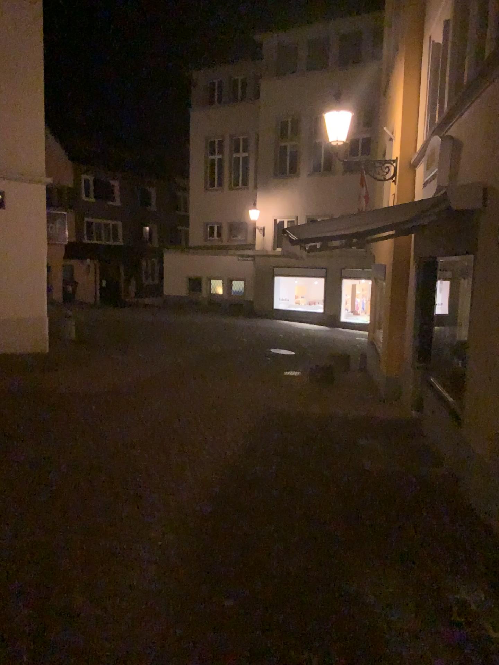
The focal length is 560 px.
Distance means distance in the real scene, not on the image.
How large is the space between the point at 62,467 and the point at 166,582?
1894mm

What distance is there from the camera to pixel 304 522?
3975 millimetres

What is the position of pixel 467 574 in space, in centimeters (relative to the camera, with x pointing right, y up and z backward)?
(128, -145, -324)

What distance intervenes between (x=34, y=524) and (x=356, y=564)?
2061 mm

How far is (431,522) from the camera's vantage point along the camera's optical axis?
398 cm

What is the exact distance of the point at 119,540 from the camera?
3.51m

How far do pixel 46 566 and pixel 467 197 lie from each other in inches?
160

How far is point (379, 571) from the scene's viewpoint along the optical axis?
326 centimetres

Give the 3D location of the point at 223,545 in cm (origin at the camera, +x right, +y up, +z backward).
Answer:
(-16, -142, -359)

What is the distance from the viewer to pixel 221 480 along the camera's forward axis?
15.7 feet

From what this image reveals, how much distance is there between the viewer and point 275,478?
4875mm

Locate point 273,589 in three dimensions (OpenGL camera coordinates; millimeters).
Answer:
(134, -1447, -3039)

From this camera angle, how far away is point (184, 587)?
305 cm

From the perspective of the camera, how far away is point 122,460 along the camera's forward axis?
4957 mm

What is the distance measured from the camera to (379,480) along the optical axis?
4820 millimetres
